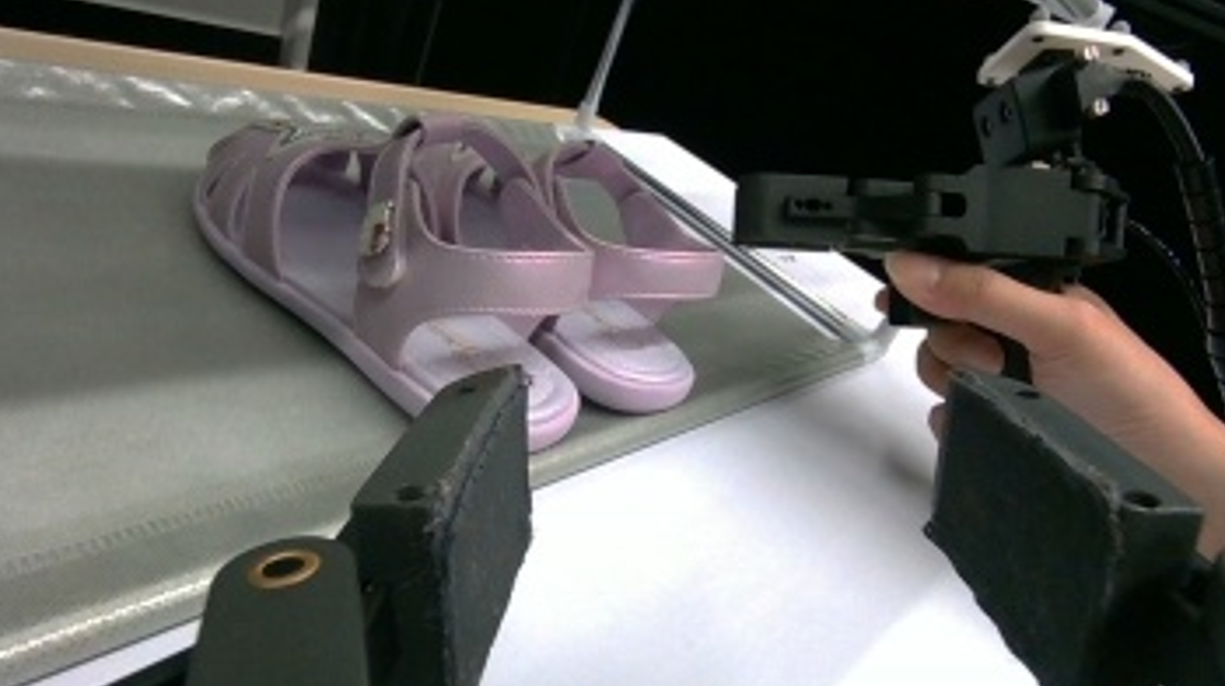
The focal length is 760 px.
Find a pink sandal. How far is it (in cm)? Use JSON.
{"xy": [393, 232], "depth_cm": 20.3}
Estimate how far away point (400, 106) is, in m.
0.433
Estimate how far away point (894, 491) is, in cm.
31.6
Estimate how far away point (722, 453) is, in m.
0.288
